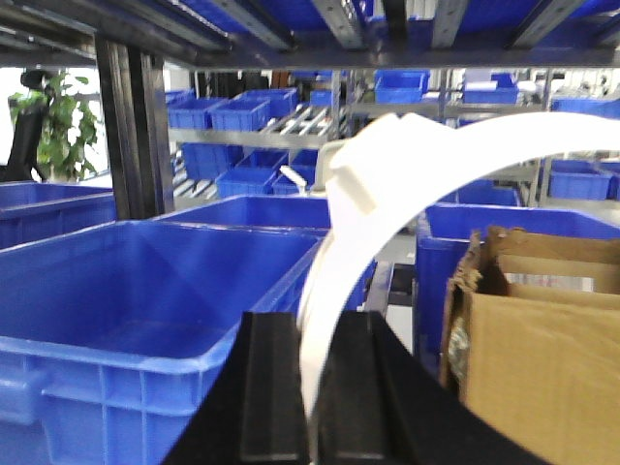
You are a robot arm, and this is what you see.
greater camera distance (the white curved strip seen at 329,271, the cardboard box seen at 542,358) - the cardboard box
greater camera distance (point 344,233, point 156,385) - point 156,385
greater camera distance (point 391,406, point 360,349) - point 360,349
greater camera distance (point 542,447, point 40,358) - point 542,447
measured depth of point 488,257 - 0.619 m
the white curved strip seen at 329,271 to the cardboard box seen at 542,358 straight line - 0.285 m
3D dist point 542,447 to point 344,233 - 0.317 m
